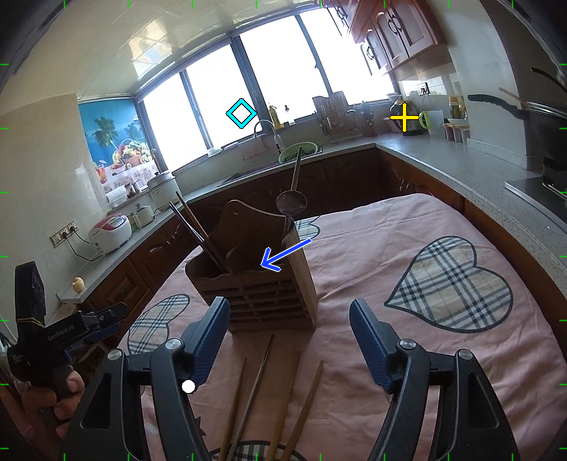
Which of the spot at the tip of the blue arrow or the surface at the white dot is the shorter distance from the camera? the surface at the white dot
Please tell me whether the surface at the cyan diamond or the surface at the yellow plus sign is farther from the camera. the surface at the cyan diamond
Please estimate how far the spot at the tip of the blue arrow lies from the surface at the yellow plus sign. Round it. about 141 centimeters
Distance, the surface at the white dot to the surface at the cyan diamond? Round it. about 229 centimeters
